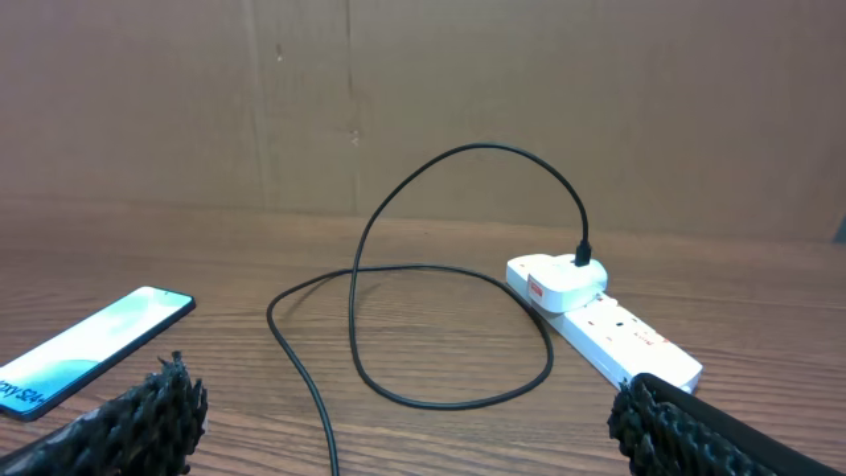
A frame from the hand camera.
Q: find the forward offset of the phone from the fingertips along the tool axis
A: roughly 18.6cm
Q: In this wrist-cam shot, is the phone on the left or the right side of the fingers?
A: left
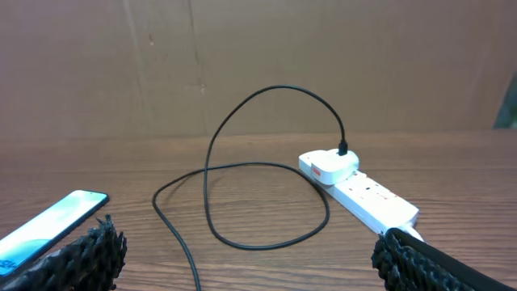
Q: find the forward offset of the phone from the fingertips along the tool axis
A: roughly 19.1cm
Q: In this wrist-cam shot, is the phone on the left or the right side of the fingers?
A: left
